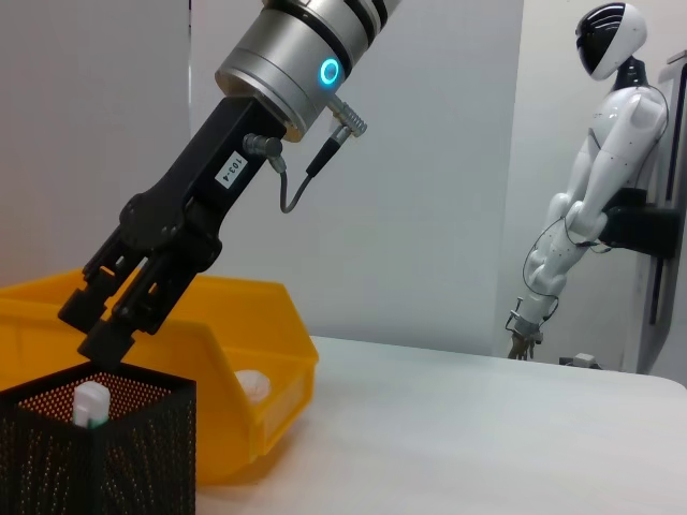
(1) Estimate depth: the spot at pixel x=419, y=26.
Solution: 77.5cm
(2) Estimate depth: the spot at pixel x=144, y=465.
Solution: 32.1cm
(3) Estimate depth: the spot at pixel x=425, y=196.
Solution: 80.8cm
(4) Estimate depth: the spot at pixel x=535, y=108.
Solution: 243.5cm
